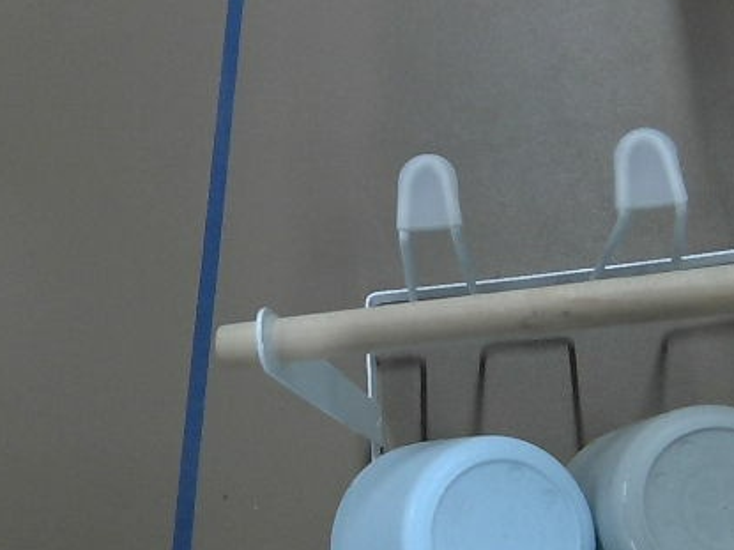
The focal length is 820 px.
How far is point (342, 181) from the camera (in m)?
0.443
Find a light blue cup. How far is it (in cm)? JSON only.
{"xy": [462, 545], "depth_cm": 22.2}
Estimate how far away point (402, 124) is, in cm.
44.6
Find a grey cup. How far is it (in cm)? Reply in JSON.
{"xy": [706, 524], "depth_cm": 21.3}
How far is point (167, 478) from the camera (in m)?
0.411
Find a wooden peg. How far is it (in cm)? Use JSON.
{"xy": [600, 312], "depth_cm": 21.9}
